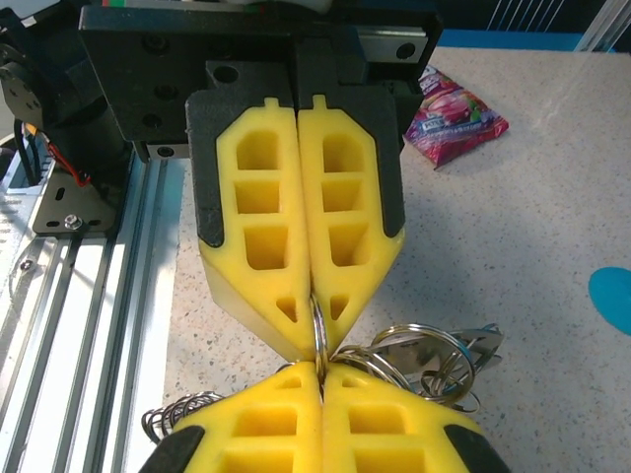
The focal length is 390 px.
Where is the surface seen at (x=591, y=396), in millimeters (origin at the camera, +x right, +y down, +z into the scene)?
(222, 127, 310)

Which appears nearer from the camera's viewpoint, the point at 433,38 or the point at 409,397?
the point at 409,397

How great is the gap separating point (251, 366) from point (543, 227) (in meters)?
0.331

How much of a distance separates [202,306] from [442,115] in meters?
0.339

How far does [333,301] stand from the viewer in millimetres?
93

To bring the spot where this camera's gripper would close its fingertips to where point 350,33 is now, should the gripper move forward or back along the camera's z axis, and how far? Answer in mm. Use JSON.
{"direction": "forward", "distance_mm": 18}

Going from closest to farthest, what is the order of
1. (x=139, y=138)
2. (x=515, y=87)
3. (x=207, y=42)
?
1. (x=207, y=42)
2. (x=139, y=138)
3. (x=515, y=87)

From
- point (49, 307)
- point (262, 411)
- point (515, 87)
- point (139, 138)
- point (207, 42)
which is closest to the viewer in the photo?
point (262, 411)

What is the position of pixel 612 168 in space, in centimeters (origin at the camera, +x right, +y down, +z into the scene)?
(36.8, -9.0, 47.5)

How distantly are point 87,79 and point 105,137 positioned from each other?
2.42 inches

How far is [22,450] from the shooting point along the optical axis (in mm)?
253

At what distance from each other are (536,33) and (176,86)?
0.787 meters

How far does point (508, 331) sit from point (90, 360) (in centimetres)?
34.2

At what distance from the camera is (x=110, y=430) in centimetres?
26.6

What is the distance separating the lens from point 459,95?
0.473 meters

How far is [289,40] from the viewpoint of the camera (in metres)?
0.106

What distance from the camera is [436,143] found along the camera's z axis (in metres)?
0.434

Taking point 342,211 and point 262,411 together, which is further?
point 342,211

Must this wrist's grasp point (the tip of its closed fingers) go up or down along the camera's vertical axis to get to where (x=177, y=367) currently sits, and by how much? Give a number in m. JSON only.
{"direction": "down", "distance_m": 0.061}

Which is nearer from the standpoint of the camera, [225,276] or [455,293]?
[225,276]

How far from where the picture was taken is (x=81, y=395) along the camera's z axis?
0.275 m

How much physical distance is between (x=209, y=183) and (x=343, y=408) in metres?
0.057

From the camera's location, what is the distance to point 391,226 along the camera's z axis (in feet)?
0.323

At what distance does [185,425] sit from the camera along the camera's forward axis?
6.4 cm

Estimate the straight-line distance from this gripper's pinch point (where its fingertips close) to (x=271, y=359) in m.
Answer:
0.220

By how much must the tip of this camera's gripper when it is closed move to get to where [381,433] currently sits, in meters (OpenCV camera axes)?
(0.011, 0.002, -0.020)

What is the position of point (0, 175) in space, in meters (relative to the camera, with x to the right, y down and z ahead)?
(-0.313, -0.064, 0.378)
